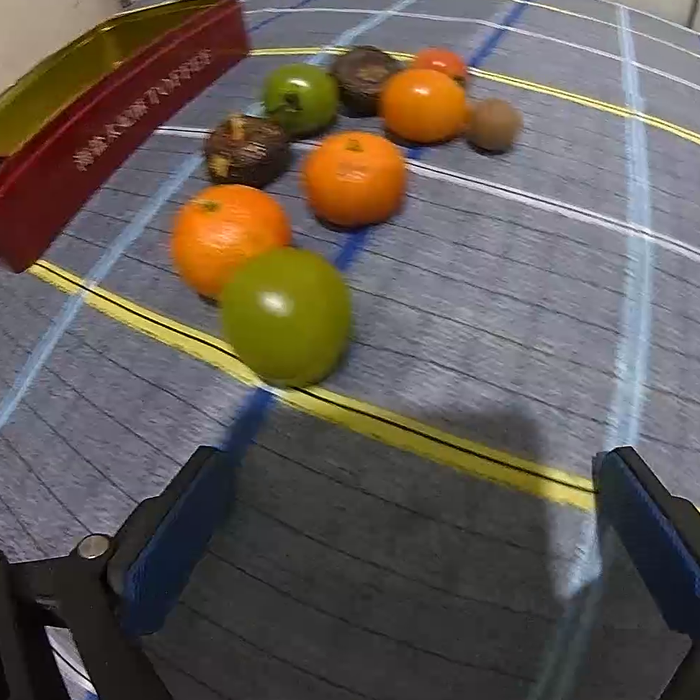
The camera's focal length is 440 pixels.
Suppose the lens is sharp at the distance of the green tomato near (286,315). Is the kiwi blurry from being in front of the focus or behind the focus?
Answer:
behind the focus
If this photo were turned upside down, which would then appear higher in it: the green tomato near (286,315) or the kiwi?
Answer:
the green tomato
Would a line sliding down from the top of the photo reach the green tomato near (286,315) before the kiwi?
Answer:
no
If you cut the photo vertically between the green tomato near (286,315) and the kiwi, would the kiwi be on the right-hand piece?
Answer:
yes
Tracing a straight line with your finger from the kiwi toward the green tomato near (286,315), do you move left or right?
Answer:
left
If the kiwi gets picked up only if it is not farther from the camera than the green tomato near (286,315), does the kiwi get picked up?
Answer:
no
